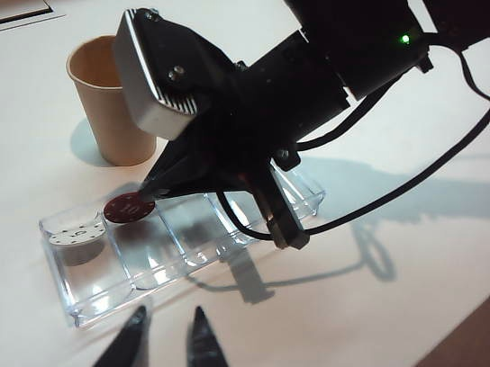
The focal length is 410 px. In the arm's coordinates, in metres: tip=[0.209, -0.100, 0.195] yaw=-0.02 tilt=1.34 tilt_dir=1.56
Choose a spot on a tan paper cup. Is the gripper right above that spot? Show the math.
Tan paper cup: pixel (107, 104)
Spot straight below the gripper: below the image
Offset right in the image ≈ -0.071 m
Offset up in the image ≈ 0.205 m
Image right, in the arm's axes = (cos(yaw), sin(yaw)) = (cos(-0.02), sin(-0.02)) = (1.000, -0.020)
Image up, in the arm's axes = (-sin(yaw), cos(yaw)) = (0.020, 1.000)
Move = offset right * image right + offset up * image up = -0.071 * (1.000, -0.020) + 0.205 * (0.020, 1.000) = (-0.067, 0.206) m
New position = tip + move = (0.209, -0.100) + (-0.067, 0.206) = (0.142, 0.106) m
Distance to move = sqrt((-0.067)^2 + 0.206^2) = 0.217 m
Lined up (within 0.02 m)? 0.217 >= 0.02, so no
